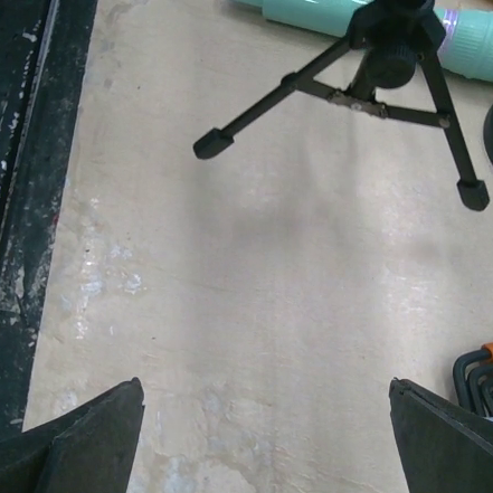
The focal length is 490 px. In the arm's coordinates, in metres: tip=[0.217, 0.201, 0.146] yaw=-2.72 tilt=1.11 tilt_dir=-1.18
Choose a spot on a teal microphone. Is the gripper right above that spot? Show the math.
Teal microphone: at (490, 47)
Spot straight below the gripper: (251, 426)
Offset right in the image ≈ 0.165 m
Offset up in the image ≈ 0.253 m
Image right, in the arm's axes = (cos(yaw), sin(yaw)) = (cos(-2.72), sin(-2.72)) = (-0.912, -0.409)
Image up, in the arm's axes = (-sin(yaw), cos(yaw)) = (0.409, -0.912)
Move = offset right * image right + offset up * image up = 0.165 * (-0.912, -0.409) + 0.253 * (0.409, -0.912) = (-0.047, -0.298) m
New position = tip + move = (0.217, 0.201) + (-0.047, -0.298) = (0.170, -0.097) m
Length of the move = sqrt((-0.047)^2 + (-0.298)^2) = 0.302 m
Lined up (within 0.02 m)? 0.302 >= 0.02, so no
